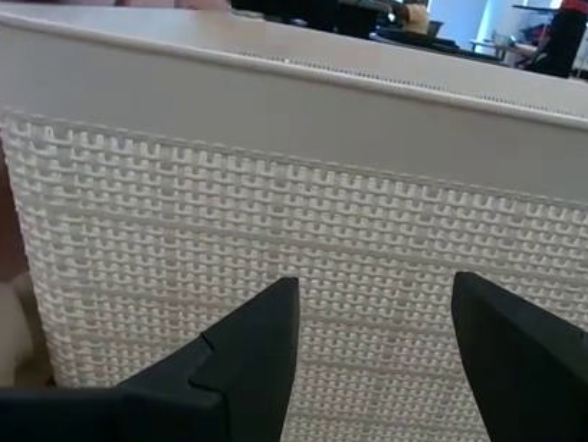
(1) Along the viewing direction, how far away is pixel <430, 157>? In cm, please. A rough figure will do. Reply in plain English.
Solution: Pixel <430, 157> sits about 13 cm away.
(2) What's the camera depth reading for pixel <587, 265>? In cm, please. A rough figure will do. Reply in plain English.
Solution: Close to 14 cm.
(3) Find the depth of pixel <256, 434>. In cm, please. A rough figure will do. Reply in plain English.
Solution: I'd say 7 cm.
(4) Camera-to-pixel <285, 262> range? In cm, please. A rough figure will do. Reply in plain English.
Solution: 15 cm from the camera.
